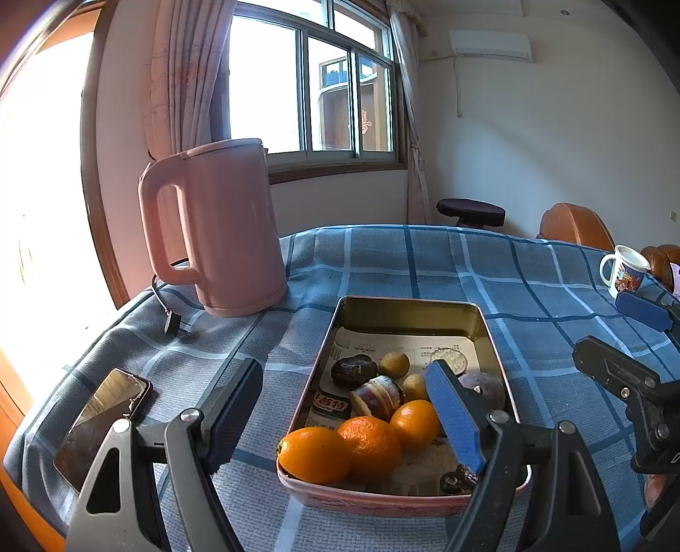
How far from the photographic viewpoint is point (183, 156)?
0.759 feet

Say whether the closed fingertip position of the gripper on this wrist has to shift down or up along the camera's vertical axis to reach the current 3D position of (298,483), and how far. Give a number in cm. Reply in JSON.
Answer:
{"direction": "down", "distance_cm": 6.4}

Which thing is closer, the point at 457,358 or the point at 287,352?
the point at 457,358

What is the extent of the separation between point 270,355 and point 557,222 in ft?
5.984

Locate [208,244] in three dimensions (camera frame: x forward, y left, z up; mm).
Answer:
(288, 165, 59)

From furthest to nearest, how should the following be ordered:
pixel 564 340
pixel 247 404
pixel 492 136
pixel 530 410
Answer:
pixel 492 136 > pixel 564 340 > pixel 530 410 > pixel 247 404

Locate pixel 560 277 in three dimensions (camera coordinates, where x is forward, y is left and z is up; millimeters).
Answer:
(372, -419, 30)

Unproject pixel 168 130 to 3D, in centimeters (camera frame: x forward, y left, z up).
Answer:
(60.1, 58.3, 54.6)

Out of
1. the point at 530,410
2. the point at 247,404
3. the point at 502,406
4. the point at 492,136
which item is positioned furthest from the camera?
the point at 492,136

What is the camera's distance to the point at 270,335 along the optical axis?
28.9 cm

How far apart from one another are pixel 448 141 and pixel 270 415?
2743 millimetres

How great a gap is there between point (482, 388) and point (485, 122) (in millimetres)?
2667

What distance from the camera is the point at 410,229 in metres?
0.447

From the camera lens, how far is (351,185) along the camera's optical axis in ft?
5.461

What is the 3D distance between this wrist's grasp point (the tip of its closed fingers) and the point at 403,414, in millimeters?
71

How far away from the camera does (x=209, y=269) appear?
0.303 m

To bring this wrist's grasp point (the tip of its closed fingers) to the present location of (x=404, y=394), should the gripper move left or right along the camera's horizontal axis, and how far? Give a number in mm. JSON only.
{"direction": "right", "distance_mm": 50}

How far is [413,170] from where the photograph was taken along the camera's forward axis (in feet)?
7.288

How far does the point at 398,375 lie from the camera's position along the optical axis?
0.715 ft

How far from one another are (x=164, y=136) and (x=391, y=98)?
2.013 meters

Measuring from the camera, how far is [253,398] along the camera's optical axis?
99 millimetres

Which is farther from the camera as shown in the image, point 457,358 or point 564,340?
point 564,340

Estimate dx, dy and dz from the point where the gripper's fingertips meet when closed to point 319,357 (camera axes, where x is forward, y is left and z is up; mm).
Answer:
(66, 17, -15)

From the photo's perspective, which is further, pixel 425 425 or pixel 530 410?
pixel 530 410

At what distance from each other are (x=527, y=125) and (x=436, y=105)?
931 mm

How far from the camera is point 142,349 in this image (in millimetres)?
248

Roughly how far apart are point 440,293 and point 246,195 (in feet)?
0.968
